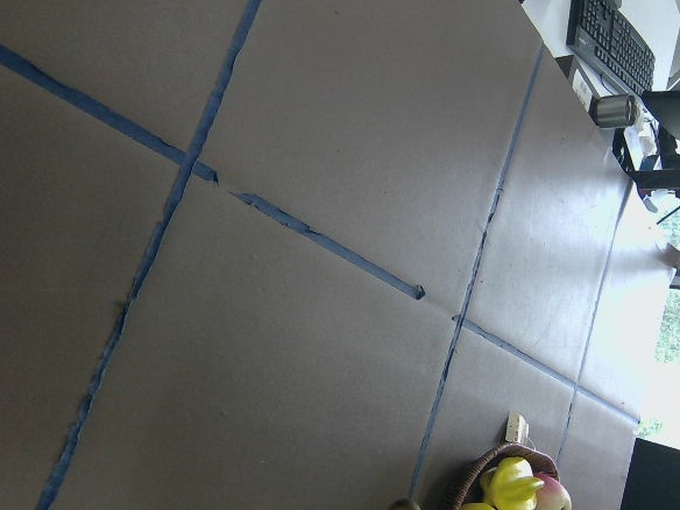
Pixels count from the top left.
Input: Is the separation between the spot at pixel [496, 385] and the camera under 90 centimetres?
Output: yes
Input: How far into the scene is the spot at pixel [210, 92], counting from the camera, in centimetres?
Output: The spot at pixel [210, 92] is at a depth of 39.3 centimetres.
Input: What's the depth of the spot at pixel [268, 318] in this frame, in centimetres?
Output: From the viewpoint of this photo, the spot at pixel [268, 318] is 44.7 centimetres away.
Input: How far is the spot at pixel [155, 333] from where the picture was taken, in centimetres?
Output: The distance from the camera to the spot at pixel [155, 333] is 37.8 centimetres.
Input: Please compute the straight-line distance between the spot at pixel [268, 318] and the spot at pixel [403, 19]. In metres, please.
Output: Between the spot at pixel [268, 318] and the spot at pixel [403, 19], the distance is 0.321 metres.
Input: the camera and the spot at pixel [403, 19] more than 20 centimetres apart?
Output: yes
